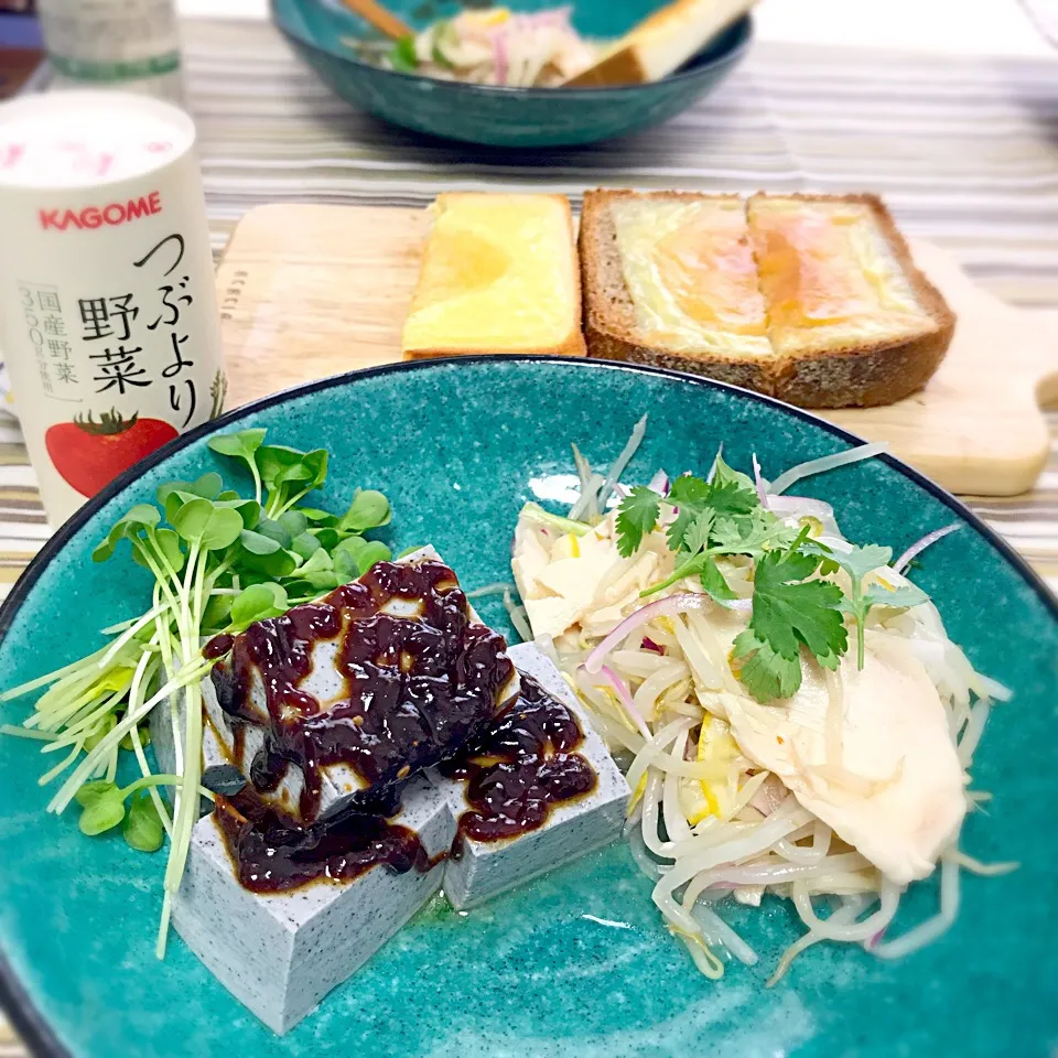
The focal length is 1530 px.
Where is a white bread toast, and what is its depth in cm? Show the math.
Location: (496, 279)
Edges: (403, 352), (571, 222)
Size in the image = √((571 − 403)² + (352 − 222)²) = 212 px
True size ≈ 6.3 cm
Depth = focal length × true size ÷ size in the image = 1530 × 6.3 ÷ 212 = 45.5 cm
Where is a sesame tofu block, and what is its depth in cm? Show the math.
Location: (360, 688)
Edges: (233, 752), (484, 626)
Size in the image = √((484 − 233)² + (752 − 626)²) = 281 px
True size ≈ 5.6 cm
Depth = focal length × true size ÷ size in the image = 1530 × 5.6 ÷ 281 = 30.5 cm
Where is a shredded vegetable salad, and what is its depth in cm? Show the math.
Location: (759, 701)
Edges: (574, 450), (931, 939)
Size in the image = √((931 − 574)² + (939 − 450)²) = 605 px
True size ≈ 13.2 cm
Depth = focal length × true size ÷ size in the image = 1530 × 13.2 ÷ 605 = 33.4 cm
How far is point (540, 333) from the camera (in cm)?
42.9
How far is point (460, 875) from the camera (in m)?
0.318
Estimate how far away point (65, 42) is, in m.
0.512
